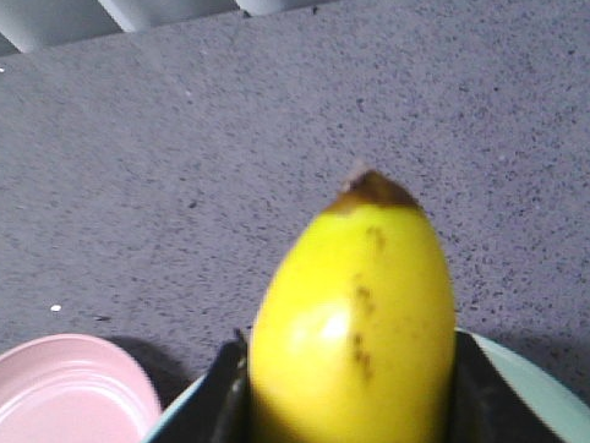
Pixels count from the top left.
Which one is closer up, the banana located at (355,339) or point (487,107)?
banana located at (355,339)

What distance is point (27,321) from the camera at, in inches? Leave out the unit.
17.2

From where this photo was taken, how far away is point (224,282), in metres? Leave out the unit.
0.380

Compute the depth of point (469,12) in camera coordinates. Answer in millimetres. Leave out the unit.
416

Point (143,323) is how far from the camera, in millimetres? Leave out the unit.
389

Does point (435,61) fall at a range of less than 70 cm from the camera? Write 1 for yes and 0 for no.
1

